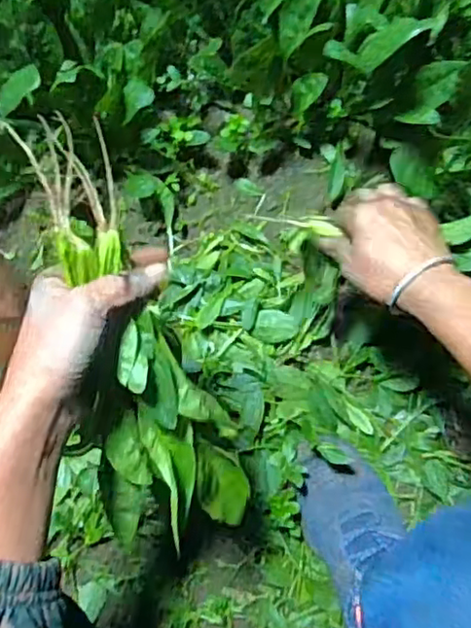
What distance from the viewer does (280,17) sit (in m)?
0.649

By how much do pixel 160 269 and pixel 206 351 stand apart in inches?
11.95

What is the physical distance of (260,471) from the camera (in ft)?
2.237

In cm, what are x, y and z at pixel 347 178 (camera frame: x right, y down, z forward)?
(13.1, -16.2, 74.4)

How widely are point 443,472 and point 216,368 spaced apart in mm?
265

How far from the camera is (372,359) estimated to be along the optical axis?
70.7cm

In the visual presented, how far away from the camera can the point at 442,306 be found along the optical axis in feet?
1.480

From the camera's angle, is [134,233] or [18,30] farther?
[134,233]

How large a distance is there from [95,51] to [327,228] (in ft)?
1.039

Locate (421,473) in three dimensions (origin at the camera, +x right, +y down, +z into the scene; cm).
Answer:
(19.9, 16.9, 70.9)

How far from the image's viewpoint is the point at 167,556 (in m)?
0.676

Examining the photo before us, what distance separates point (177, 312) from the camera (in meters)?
0.684

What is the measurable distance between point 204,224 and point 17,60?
0.882ft

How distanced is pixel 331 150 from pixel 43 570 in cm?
57.0

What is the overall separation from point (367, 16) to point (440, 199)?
23.2 centimetres

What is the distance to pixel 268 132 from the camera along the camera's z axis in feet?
2.513

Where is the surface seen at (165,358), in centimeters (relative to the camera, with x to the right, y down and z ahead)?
(-4.6, 2.7, 41.6)

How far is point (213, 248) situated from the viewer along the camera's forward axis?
0.727 m

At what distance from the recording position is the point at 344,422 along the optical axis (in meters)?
0.700
